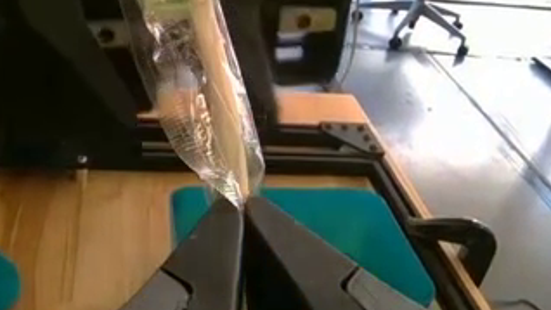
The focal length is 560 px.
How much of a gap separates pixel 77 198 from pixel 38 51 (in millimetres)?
389

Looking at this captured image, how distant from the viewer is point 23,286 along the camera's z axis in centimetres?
42.7

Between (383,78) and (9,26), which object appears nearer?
(9,26)

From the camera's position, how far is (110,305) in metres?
0.43

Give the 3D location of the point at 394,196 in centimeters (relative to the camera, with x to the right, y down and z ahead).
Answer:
(11.9, 4.2, 60.4)

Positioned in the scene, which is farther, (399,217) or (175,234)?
(399,217)

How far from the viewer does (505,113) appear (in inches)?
112.87

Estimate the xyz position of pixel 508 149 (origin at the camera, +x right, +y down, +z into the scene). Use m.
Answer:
(0.984, -0.028, 2.567)

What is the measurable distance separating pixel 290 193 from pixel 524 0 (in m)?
4.29

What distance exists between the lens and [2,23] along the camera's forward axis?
0.16 metres

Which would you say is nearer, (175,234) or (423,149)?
(175,234)

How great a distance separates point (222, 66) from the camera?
0.398ft

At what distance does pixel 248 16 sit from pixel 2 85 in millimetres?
84

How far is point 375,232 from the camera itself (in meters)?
0.48

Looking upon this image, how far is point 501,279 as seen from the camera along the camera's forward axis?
187.8 cm

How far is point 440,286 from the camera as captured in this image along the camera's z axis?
51.8 cm

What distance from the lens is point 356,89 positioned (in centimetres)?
280.0

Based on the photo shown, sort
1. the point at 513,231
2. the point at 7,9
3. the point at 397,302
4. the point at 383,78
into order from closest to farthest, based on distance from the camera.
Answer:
the point at 397,302 < the point at 7,9 < the point at 513,231 < the point at 383,78

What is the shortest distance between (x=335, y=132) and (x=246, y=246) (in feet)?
1.93

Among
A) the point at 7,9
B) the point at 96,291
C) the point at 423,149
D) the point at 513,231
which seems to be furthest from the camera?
the point at 423,149

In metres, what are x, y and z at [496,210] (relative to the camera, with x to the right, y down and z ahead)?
(0.789, 0.197, 2.182)

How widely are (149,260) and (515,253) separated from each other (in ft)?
5.82

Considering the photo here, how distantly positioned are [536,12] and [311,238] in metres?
4.59
